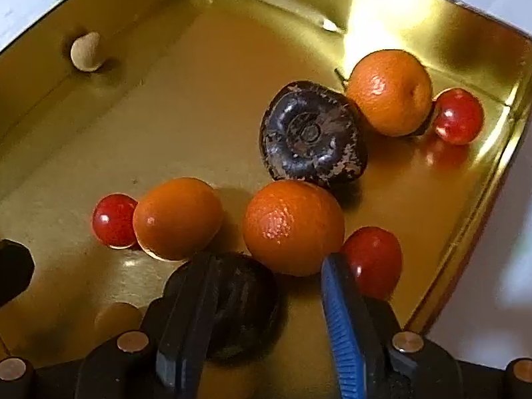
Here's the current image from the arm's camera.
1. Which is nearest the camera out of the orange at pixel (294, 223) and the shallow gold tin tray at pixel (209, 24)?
The orange.
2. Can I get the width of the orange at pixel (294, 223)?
3.9 cm.
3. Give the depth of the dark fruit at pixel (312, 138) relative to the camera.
17.1 cm.
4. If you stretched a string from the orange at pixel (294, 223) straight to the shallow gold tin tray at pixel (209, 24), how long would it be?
18.2 cm.
